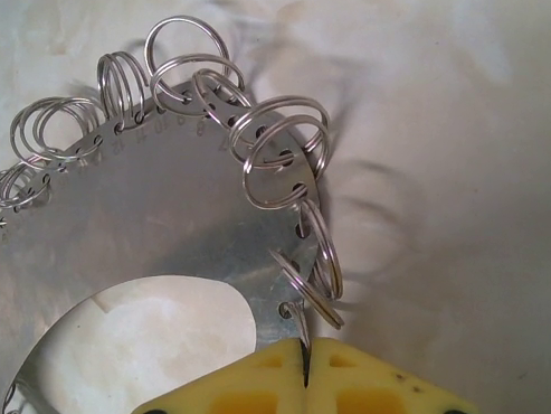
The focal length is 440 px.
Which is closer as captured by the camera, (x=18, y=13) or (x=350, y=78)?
(x=350, y=78)

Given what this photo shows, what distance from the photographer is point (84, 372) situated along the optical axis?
0.517 feet

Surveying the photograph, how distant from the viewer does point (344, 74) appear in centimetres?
9.9

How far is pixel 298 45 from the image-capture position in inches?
4.16

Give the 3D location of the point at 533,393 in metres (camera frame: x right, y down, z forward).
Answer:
(0.047, 0.034, 0.077)

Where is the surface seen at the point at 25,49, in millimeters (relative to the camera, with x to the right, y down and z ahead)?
(-100, -63, 181)

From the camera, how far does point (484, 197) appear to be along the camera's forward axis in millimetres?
82

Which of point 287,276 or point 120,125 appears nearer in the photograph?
point 287,276

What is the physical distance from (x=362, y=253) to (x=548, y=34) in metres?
0.06

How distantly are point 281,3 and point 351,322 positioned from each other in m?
0.08

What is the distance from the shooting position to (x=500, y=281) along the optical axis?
80 mm

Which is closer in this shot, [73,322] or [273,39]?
[273,39]

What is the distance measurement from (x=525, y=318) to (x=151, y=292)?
0.10 m

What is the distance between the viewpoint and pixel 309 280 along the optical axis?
0.10m

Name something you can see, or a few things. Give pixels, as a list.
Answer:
- keyring [115, 236]

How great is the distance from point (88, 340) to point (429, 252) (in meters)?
0.12

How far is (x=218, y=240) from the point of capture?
0.12 metres

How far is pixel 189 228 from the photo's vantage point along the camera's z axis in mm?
121
